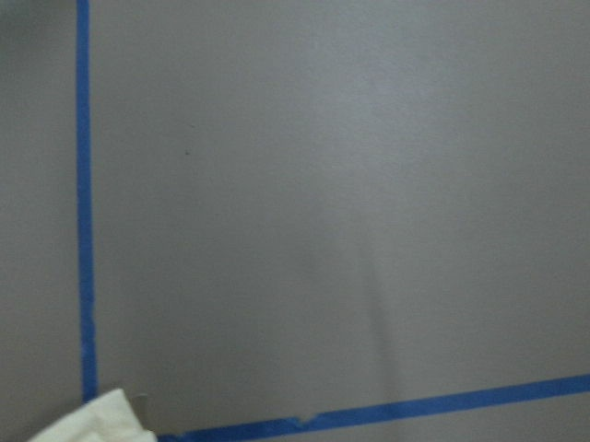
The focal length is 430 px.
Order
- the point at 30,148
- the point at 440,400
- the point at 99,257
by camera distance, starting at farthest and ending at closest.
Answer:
1. the point at 30,148
2. the point at 99,257
3. the point at 440,400

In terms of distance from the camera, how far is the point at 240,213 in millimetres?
292

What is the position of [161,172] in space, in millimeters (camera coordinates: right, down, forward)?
(-95, -33, 301)

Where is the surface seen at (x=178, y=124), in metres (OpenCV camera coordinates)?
(-0.085, -0.069, 0.309)

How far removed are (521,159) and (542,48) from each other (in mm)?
90

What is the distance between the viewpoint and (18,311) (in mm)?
282

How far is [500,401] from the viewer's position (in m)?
0.257

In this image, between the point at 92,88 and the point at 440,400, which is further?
the point at 92,88

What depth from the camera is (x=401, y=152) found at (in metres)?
0.297

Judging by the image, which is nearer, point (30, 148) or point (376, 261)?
point (376, 261)

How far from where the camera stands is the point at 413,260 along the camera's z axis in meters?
0.279

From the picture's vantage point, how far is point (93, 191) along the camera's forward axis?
30.0cm

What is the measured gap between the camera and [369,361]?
26.6 centimetres

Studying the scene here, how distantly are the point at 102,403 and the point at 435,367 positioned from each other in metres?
0.205

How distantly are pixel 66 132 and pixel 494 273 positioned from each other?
1.029 feet

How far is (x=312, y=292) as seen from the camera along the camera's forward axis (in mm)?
277

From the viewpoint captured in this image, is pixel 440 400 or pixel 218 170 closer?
pixel 440 400

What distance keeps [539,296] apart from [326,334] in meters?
0.138

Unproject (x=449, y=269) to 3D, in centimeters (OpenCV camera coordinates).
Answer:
(10.0, 3.2, 27.7)

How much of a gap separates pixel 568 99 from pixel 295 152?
0.645 ft

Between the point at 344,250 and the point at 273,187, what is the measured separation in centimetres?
6.5

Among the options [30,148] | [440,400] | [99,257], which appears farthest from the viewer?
[30,148]

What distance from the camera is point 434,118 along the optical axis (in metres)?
0.302
